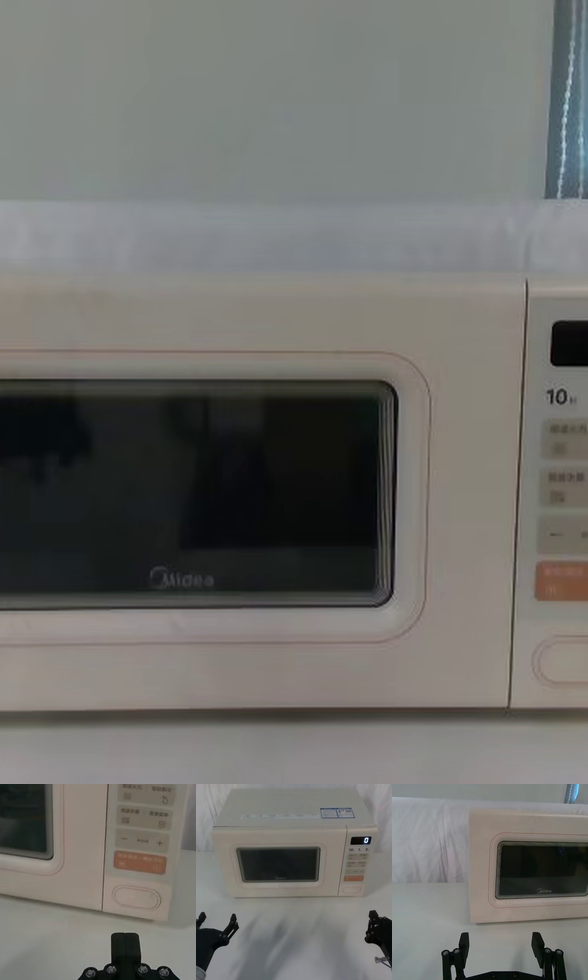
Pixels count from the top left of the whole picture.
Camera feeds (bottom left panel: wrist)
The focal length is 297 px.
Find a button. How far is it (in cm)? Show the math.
Position in the image: (134, 897)
Endpoints: (112, 894), (161, 901)
Apparent size = √((161 − 112)² + (901 − 894)²) = 49 px
True size ≈ 5.9 cm
Depth = focal length × true size ÷ apparent size = 297 × 5.9 ÷ 49 = 35.8 cm
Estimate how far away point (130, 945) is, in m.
0.153
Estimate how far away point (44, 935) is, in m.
0.342
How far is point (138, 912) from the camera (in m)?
0.360
